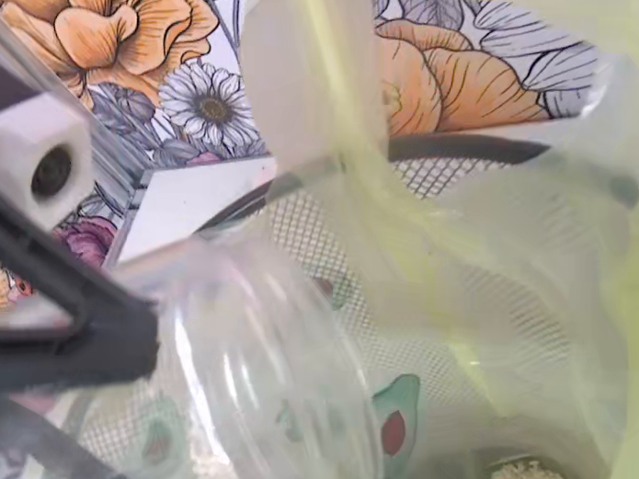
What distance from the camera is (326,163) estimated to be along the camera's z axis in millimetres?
233

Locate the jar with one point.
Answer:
[268, 383]

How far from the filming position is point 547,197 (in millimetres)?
208

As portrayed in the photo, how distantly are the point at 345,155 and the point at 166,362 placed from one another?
11.9 cm

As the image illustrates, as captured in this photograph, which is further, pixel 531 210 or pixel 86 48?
pixel 86 48

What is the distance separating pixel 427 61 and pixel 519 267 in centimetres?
33.8

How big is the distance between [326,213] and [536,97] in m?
0.352

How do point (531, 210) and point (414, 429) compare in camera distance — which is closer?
point (531, 210)

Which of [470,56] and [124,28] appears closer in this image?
[470,56]

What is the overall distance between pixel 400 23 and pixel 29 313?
0.450m

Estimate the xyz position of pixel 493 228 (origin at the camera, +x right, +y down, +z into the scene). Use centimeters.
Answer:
(5.3, -0.1, 22.4)

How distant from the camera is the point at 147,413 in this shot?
11.9cm

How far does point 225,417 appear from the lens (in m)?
0.124

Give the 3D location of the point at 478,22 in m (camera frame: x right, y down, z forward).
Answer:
(0.104, -0.140, 0.507)

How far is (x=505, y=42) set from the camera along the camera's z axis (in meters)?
0.517

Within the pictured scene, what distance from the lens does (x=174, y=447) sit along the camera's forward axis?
0.120 metres

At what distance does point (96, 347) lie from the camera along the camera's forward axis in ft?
0.367

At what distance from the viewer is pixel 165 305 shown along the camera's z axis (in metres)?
0.128
